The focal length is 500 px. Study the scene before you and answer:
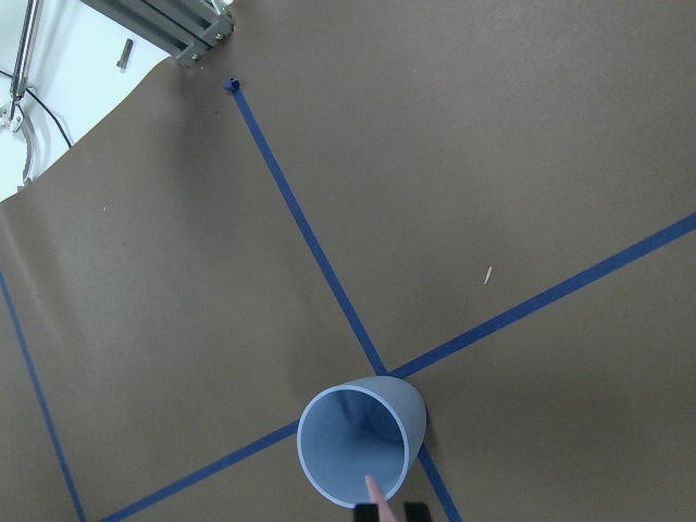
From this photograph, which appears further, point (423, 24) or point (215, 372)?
point (215, 372)

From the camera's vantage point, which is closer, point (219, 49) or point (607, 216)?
point (607, 216)

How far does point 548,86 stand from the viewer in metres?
0.391

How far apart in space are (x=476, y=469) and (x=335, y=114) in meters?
0.328

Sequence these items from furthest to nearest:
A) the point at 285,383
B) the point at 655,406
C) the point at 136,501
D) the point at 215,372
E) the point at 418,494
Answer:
1. the point at 136,501
2. the point at 215,372
3. the point at 285,383
4. the point at 418,494
5. the point at 655,406

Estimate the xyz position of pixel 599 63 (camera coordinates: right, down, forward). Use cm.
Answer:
(18.9, -14.8, 37.8)

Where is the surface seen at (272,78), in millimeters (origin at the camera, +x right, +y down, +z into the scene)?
(-75, -176, 489)

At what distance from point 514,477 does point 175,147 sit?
449 millimetres

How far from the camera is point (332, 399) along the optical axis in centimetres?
37.1

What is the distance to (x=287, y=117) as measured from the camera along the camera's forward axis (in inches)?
18.96

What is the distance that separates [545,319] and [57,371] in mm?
542

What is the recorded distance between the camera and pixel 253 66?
498 mm

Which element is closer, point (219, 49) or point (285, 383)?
point (285, 383)

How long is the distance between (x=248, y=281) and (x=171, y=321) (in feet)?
0.343

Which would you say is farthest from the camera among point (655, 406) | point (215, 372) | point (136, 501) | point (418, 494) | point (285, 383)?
point (136, 501)

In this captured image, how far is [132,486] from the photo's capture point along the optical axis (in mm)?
542

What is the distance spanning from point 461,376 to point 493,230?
12.2 centimetres

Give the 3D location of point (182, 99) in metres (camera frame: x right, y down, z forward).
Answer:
(-0.177, -0.169, 0.531)

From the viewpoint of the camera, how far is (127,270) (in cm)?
55.4

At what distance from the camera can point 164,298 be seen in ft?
1.746

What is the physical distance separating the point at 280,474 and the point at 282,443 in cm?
3.0

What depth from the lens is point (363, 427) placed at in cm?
42.0

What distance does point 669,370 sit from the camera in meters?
0.354
